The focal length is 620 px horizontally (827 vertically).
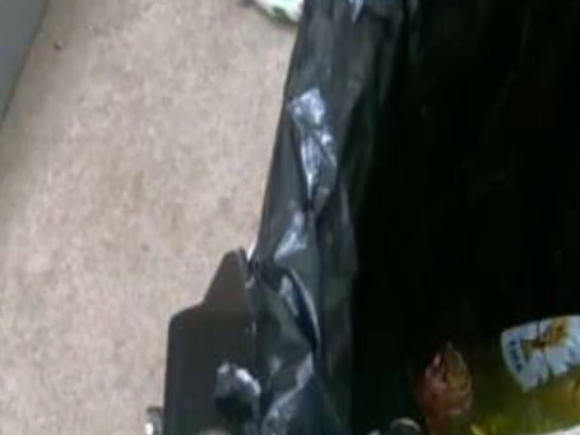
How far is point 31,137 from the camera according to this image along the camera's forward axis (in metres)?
0.623

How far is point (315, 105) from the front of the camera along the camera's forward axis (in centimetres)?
12.8

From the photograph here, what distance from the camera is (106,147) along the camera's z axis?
0.598 m

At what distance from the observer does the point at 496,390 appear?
238mm

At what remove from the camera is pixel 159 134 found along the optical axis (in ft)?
1.957

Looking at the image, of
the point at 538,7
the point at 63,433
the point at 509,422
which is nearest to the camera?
the point at 538,7

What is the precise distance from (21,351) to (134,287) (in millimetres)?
104

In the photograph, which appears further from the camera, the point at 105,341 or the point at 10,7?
the point at 10,7

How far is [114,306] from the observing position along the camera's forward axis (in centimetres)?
50.2

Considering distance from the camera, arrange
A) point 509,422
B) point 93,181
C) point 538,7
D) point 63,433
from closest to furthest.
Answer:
point 538,7
point 509,422
point 63,433
point 93,181

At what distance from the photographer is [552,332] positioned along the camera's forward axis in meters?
0.242

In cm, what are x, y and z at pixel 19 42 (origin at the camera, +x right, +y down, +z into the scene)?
(-29.7, -14.5, 66.8)

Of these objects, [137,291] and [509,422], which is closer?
[509,422]

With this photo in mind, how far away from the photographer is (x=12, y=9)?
0.652 meters

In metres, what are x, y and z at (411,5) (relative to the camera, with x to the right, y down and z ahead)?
(0.024, -0.033, 0.142)

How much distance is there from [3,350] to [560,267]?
42.7 cm

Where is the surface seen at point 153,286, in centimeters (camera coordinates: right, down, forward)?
(-11.3, 4.3, 50.8)

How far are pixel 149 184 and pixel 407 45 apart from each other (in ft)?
1.472

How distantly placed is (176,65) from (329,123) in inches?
21.24

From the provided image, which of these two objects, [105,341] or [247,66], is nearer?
[105,341]

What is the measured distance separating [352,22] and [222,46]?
0.526 m

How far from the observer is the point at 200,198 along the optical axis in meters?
0.547

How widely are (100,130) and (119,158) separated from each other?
4.3 cm
